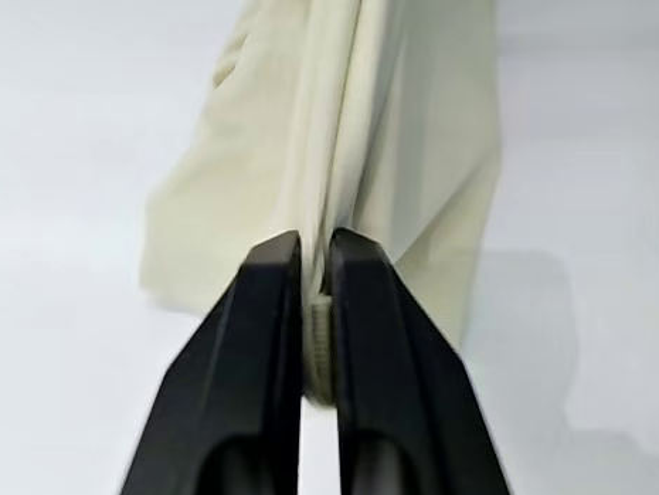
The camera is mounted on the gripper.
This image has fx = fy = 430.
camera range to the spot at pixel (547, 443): 14.2 centimeters
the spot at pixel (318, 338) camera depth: 8.1 centimeters
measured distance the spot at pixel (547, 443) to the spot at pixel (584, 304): 5.3 centimeters
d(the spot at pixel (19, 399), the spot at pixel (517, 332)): 20.5 centimeters
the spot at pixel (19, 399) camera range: 18.8 centimeters
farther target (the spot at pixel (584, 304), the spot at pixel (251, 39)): The spot at pixel (251, 39)
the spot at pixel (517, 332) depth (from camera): 15.9 centimeters
